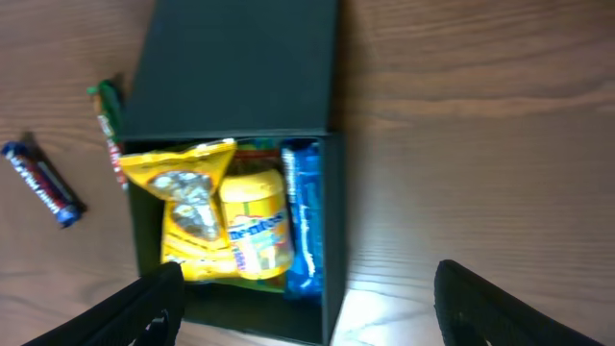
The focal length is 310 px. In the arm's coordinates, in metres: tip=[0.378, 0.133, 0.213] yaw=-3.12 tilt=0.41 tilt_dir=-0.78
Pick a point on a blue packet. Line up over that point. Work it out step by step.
Blue packet: pixel (300, 150)
Spot straight below the gripper: (371, 177)
Gap right in the image ≈ -0.058 m
Gap up in the image ≈ 0.028 m
Image right, in the arm's axes = (cos(yaw), sin(yaw)) = (cos(-3.12), sin(-3.12)) = (-1.000, -0.022)
Image up, in the arm's axes = (-sin(yaw), cos(yaw)) = (0.022, -1.000)
Move = gap right * image right + gap up * image up = -0.058 * (-1.000, -0.022) + 0.028 * (0.022, -1.000) = (0.059, -0.027) m
Goal = tip + move = (0.378, 0.133) + (0.059, -0.027) = (0.437, 0.106) m
Length of the move = sqrt(0.059^2 + (-0.027)^2) = 0.065 m
Lined up before moving (within 0.02 m)? 0.065 >= 0.02, so no
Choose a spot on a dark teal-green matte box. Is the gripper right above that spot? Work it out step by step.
Dark teal-green matte box: pixel (233, 77)
Spot straight below the gripper: (371, 177)
Gap right in the image ≈ -0.115 m
Gap up in the image ≈ 0.091 m
Image right, in the arm's axes = (cos(yaw), sin(yaw)) = (cos(-3.12), sin(-3.12)) = (-1.000, -0.022)
Image up, in the arm's axes = (-sin(yaw), cos(yaw)) = (0.022, -1.000)
Move = gap right * image right + gap up * image up = -0.115 * (-1.000, -0.022) + 0.091 * (0.022, -1.000) = (0.117, -0.088) m
Goal = tip + move = (0.378, 0.133) + (0.117, -0.088) = (0.495, 0.045) m
Length of the move = sqrt(0.117^2 + (-0.088)^2) = 0.146 m
Lined up (within 0.02 m)? 0.146 >= 0.02, so no
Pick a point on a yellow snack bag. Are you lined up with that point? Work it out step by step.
Yellow snack bag: pixel (178, 176)
Spot straight below the gripper: (371, 177)
Gap right in the image ≈ -0.167 m
Gap up in the image ≈ 0.004 m
Image right, in the arm's axes = (cos(yaw), sin(yaw)) = (cos(-3.12), sin(-3.12)) = (-1.000, -0.022)
Image up, in the arm's axes = (-sin(yaw), cos(yaw)) = (0.022, -1.000)
Move = gap right * image right + gap up * image up = -0.167 * (-1.000, -0.022) + 0.004 * (0.022, -1.000) = (0.167, 0.000) m
Goal = tip + move = (0.378, 0.133) + (0.167, 0.000) = (0.545, 0.133) m
Length of the move = sqrt(0.167^2 + 0.000^2) = 0.167 m
Lined up (within 0.02 m)? 0.167 >= 0.02, so no
